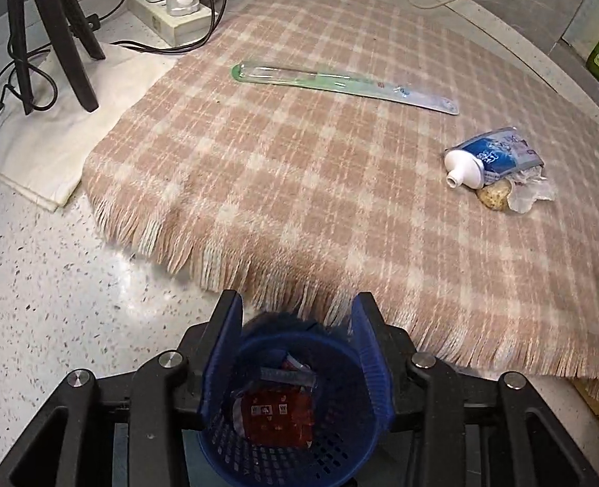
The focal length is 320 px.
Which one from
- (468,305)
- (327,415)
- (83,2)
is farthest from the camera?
(327,415)

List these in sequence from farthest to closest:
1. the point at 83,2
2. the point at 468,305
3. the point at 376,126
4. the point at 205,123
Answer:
the point at 83,2
the point at 376,126
the point at 205,123
the point at 468,305

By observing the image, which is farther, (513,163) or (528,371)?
(513,163)

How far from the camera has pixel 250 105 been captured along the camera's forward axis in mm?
227

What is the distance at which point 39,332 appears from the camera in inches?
5.56

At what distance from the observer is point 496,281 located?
0.190m

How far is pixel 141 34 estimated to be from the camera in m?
0.270

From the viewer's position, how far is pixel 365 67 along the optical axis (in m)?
0.278

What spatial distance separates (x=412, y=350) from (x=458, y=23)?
2.012ft

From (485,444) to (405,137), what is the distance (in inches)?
9.08

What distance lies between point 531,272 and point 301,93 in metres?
0.232

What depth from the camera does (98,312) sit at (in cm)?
15.6

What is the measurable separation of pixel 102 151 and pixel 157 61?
0.126 metres

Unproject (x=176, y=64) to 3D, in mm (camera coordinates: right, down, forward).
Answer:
(-110, -158, 236)

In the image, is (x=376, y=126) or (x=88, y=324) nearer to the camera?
(x=88, y=324)

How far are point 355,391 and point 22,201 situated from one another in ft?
1.598

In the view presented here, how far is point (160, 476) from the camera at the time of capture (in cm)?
4.3

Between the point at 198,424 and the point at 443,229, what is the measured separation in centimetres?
19.5

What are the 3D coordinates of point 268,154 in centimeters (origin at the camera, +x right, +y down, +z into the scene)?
(-2.1, -6.0, 20.8)

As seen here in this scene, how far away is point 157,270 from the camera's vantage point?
0.567 ft

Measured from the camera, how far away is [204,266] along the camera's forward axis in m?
0.169

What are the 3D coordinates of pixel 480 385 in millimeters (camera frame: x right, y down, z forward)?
(50, 41, 72)

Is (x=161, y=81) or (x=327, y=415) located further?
(x=327, y=415)
